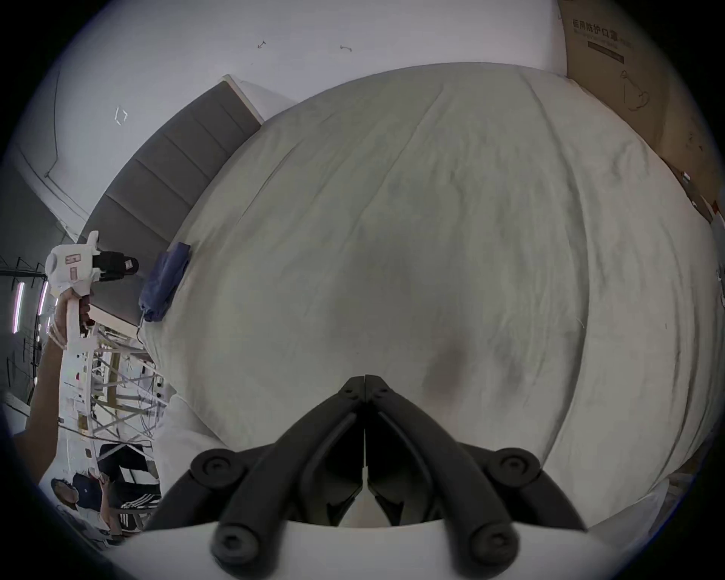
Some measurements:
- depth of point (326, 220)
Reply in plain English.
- Point (326, 220) sits about 24.0 cm away.
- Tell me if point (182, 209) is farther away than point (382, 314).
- yes
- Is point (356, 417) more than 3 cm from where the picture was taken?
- yes
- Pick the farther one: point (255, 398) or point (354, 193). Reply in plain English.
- It would be point (354, 193).
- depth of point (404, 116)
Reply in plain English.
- Maybe 29.7 cm.
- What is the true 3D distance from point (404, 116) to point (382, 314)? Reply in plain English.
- Best guess: 35.9 cm.
